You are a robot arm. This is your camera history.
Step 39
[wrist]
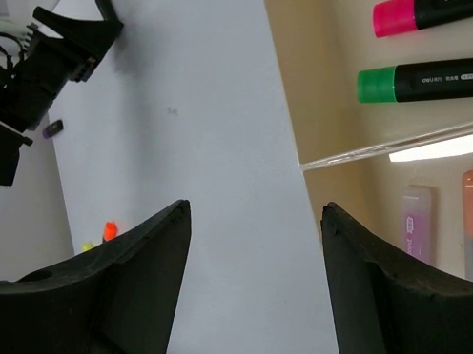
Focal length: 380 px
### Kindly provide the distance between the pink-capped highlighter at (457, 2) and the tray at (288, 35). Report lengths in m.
0.118 meters

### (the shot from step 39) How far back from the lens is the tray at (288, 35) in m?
0.284 meters

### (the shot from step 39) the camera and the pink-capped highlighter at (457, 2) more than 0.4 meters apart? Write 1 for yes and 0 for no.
0

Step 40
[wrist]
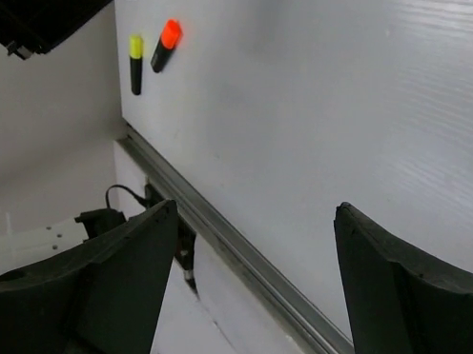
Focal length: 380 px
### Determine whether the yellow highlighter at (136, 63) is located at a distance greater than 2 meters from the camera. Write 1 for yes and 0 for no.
0

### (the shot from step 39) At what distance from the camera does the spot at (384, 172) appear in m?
0.294 meters

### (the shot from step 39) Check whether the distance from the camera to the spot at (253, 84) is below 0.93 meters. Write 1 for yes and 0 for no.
1

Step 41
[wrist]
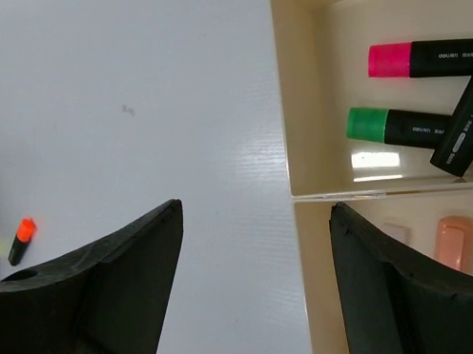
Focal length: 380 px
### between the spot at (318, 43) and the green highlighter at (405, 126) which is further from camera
the spot at (318, 43)

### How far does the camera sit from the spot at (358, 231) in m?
0.106 meters

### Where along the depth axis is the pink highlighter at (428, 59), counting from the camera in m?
0.257 meters

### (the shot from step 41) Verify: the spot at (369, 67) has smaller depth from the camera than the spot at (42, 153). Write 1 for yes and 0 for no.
1

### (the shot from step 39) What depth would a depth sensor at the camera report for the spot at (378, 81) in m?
0.269 meters

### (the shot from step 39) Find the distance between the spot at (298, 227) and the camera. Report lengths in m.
0.381 meters

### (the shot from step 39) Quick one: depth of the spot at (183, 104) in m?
0.502 meters

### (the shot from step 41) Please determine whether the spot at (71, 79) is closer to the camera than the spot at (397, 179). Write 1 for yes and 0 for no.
0

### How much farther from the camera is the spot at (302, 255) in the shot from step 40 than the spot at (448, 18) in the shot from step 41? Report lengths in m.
0.129 meters

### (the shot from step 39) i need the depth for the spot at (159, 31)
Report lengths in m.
0.518 meters

